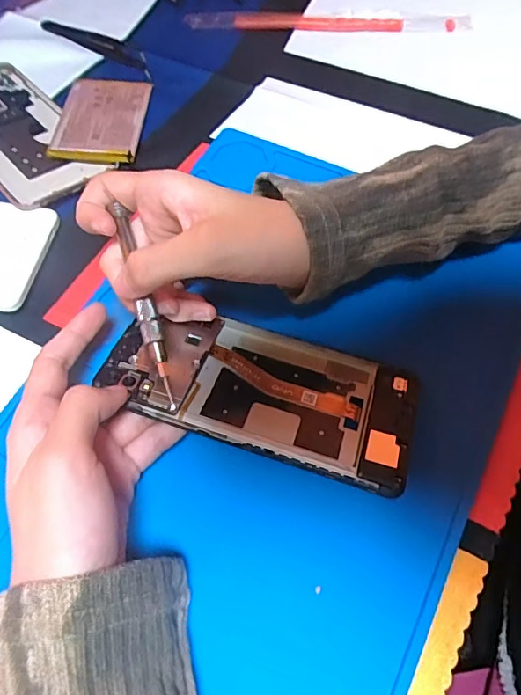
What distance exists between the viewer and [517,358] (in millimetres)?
261

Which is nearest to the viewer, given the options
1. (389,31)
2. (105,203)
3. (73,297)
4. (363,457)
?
(363,457)

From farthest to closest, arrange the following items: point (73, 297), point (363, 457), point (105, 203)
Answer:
point (73, 297), point (105, 203), point (363, 457)

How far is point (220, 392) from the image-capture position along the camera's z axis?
0.242 m

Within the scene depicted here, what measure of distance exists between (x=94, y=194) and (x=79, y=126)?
0.136m

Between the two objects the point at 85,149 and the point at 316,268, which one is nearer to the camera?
the point at 316,268

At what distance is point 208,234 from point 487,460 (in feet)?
0.561

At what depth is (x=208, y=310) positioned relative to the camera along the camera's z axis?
25.0 cm

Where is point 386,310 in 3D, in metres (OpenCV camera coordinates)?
(0.070, -0.020, 0.276)

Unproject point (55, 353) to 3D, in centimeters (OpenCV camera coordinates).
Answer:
(-9.6, 0.3, 23.4)

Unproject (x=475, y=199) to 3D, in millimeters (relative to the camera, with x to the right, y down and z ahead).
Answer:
(107, -74, 247)

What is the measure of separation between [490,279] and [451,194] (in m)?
0.069

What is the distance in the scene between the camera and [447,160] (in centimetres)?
24.3

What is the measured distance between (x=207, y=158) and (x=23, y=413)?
0.209 meters

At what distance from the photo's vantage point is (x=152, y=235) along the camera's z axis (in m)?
0.244

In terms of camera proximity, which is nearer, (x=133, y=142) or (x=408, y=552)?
(x=408, y=552)

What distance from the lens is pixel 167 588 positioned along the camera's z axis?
0.636 feet

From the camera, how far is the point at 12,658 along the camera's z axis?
158 mm

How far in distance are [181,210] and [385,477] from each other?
148mm

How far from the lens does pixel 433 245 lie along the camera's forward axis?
251mm

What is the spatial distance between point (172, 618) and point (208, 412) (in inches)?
3.37

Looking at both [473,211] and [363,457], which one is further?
[473,211]

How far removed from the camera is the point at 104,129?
34.2cm
